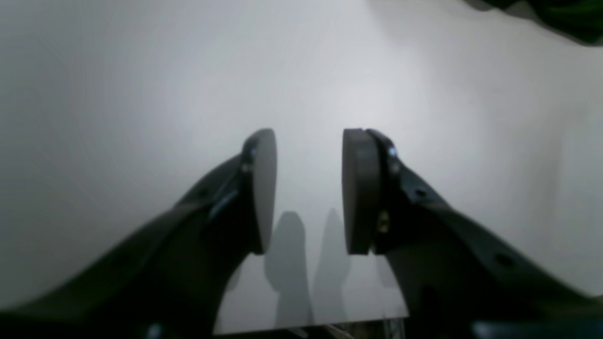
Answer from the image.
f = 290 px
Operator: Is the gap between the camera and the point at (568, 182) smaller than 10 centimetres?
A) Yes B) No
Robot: B) No
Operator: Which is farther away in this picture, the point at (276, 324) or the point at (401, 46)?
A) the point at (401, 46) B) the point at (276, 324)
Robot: A) the point at (401, 46)
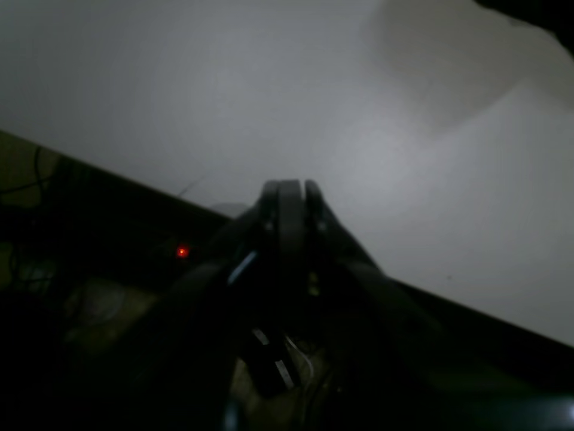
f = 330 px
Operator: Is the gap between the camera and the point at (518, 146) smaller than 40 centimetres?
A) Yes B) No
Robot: A) Yes
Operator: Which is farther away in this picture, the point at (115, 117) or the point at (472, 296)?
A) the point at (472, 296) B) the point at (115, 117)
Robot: A) the point at (472, 296)
